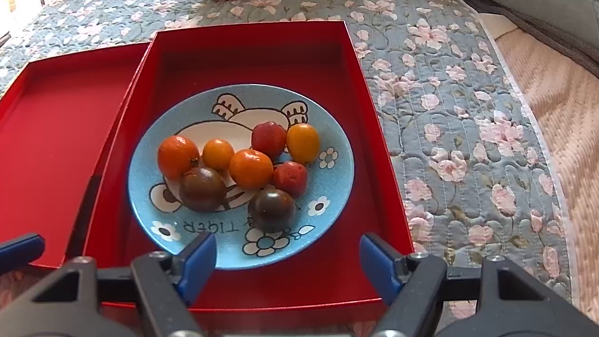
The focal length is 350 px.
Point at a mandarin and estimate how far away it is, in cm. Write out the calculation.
Location: (177, 157)
Endpoints: (159, 170), (193, 141)
Span in pixels = √((193 - 159)² + (170 - 141)²) = 45 px
Physical span ≈ 4.2 cm
Distance = focal length · physical span / span in pixels = 350 · 4.2 / 45 = 32.7 cm
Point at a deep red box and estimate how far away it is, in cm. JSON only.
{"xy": [370, 129], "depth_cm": 31.9}
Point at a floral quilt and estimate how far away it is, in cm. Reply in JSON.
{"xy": [447, 77], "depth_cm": 43.5}
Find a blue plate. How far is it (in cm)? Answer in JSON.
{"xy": [332, 190], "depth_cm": 30.8}
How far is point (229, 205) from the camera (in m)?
0.31
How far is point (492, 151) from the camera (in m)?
0.34
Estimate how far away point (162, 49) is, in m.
0.41
